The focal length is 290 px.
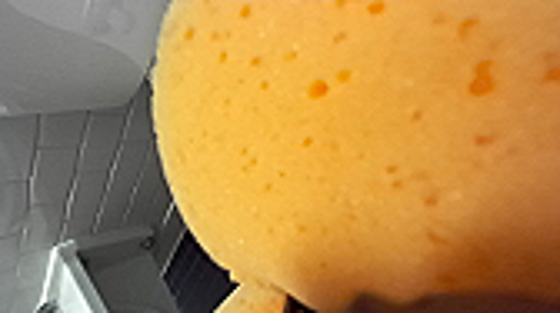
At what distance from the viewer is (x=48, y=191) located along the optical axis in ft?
2.052

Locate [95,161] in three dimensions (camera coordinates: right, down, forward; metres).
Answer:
(-0.404, 0.006, 0.663)

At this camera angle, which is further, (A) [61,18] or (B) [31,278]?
(B) [31,278]

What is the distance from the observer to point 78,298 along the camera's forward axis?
26.81 inches

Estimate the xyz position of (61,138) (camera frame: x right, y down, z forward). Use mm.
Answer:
(-418, -42, 576)

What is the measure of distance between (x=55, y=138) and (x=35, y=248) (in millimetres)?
320

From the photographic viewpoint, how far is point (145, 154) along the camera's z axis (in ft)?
2.477

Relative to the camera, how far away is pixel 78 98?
401 millimetres

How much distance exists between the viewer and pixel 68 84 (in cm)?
38.5

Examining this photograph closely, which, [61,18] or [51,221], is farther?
[51,221]

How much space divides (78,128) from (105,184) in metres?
0.190

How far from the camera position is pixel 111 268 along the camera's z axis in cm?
88.5

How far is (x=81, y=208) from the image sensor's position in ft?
2.352

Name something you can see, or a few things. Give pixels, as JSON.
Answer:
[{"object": "sponge", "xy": [358, 144]}]

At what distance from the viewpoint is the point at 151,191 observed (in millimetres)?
863

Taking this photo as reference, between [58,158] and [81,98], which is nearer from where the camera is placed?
[81,98]

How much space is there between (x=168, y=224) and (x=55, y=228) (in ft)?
1.219

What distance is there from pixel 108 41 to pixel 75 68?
0.182 feet
